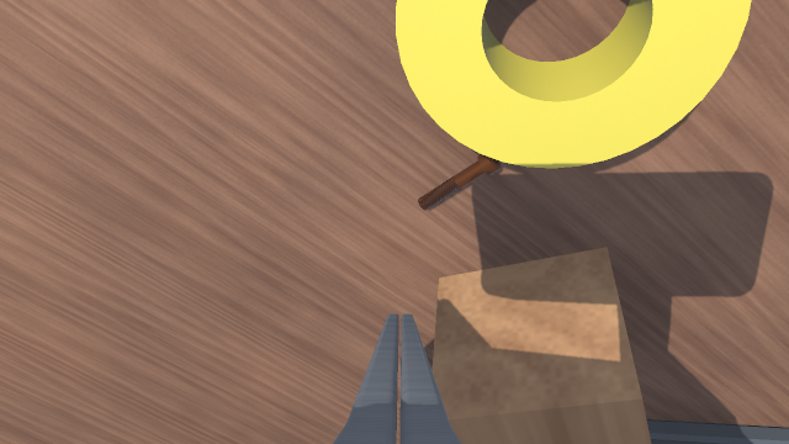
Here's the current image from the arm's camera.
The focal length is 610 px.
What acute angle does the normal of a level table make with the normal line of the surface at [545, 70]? about 90 degrees
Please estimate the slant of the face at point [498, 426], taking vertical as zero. about 90 degrees
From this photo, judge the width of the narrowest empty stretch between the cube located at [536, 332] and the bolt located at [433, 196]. about 3.0 cm
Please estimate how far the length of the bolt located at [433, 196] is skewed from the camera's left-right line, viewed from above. about 42 degrees
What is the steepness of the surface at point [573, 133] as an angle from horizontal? about 0 degrees
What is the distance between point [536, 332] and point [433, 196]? about 4.6 cm
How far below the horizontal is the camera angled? about 50 degrees
